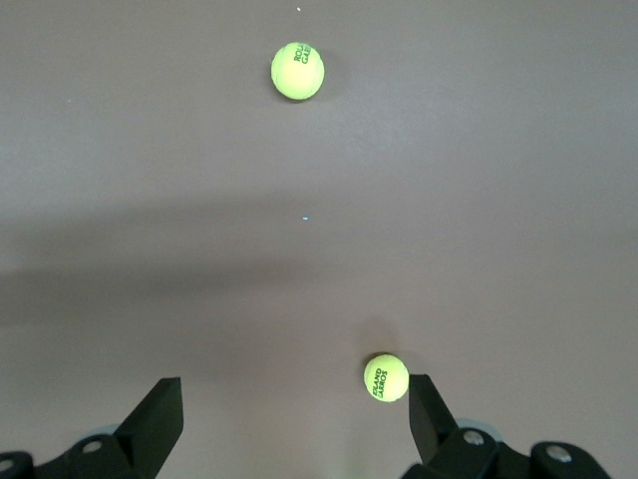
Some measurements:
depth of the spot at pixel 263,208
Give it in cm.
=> 57.0
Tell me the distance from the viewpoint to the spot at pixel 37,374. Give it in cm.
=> 62.1
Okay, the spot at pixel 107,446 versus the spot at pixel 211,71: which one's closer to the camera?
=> spot at pixel 107,446
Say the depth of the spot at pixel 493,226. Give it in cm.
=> 58.2
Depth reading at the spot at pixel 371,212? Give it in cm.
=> 57.4
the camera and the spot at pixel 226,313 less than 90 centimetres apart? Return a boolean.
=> true
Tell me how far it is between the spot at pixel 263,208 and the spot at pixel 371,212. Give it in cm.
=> 15.9
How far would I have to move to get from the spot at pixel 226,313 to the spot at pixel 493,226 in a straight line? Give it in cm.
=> 43.2
